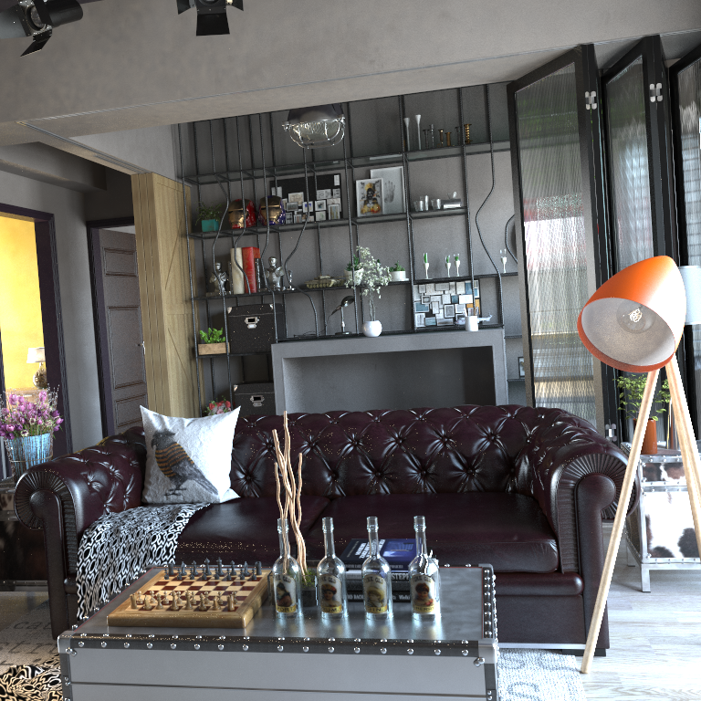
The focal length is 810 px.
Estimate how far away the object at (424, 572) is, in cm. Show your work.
Endpoints: (419, 515), (427, 617)
True size ≈ 29.0 cm
Size in pixels = √((427 - 419)² + (617 - 515)²) = 102 px
Depth = focal length · true size / size in pixels = 810 · 29.0 / 102 = 230.3 cm
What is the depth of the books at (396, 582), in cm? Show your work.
Endpoints: (346, 580), (409, 581)
True size ≈ 20.0 cm
Size in pixels = √((409 - 346)² + (581 - 580)²) = 63 px
Depth = focal length · true size / size in pixels = 810 · 20.0 / 63 = 257.1 cm
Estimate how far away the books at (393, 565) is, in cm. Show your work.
Endpoints: (355, 553), (437, 560)
True size ≈ 26.4 cm
Size in pixels = √((437 - 355)² + (560 - 553)²) = 82 px
Depth = focal length · true size / size in pixels = 810 · 26.4 / 82 = 260.8 cm
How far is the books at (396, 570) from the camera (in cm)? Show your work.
Endpoints: (341, 557), (414, 557)
True size ≈ 23.1 cm
Size in pixels = 414 - 341 = 73 px
Depth = focal length · true size / size in pixels = 810 · 23.1 / 73 = 256.3 cm
